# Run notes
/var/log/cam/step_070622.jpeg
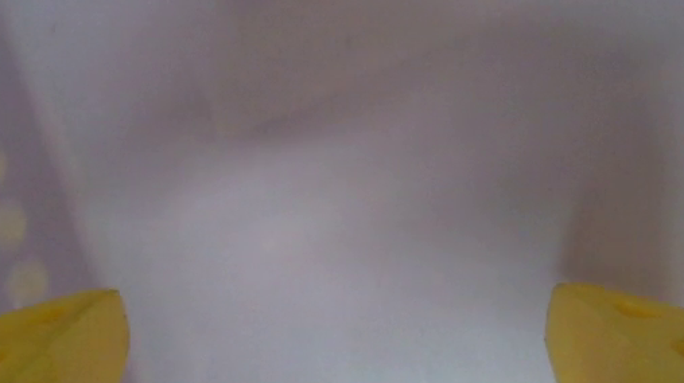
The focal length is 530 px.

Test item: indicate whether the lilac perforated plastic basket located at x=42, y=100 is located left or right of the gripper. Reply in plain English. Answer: With respect to the fingers, the lilac perforated plastic basket located at x=42, y=100 is located on the left.
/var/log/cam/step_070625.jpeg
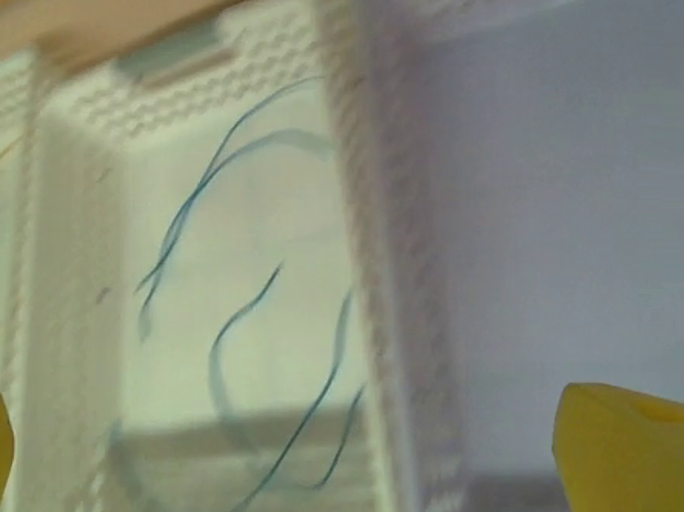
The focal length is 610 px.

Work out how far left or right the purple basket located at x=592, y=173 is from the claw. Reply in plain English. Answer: The side-to-side move that centers the gripper on the purple basket located at x=592, y=173 is 16.6 cm to the right.
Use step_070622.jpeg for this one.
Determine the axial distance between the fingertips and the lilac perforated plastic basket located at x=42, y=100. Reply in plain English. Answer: Measured along the approach axis, the fingertips are short of the lilac perforated plastic basket located at x=42, y=100 by 5.8 cm.
